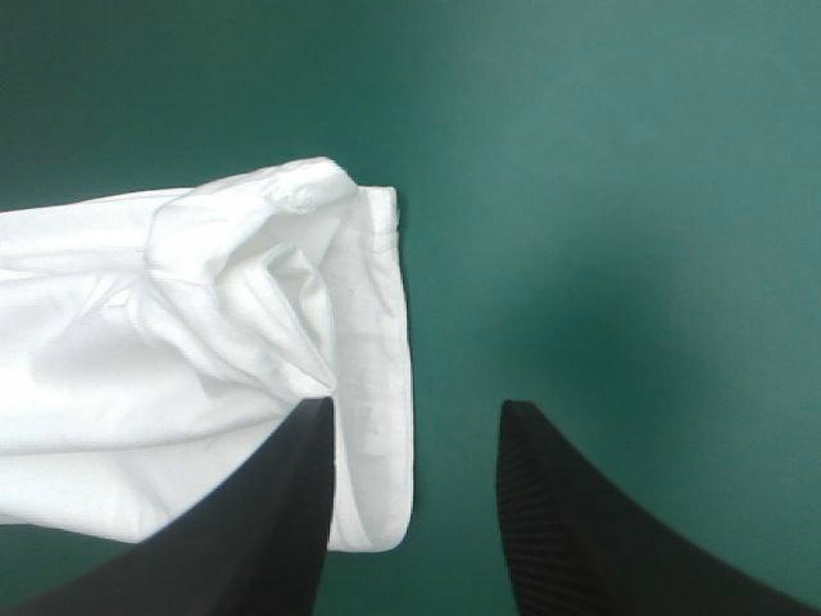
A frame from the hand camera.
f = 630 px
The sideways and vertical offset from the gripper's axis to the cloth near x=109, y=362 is 12.4 cm to the left and 5.1 cm down.
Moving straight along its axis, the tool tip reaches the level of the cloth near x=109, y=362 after 12.9 cm.
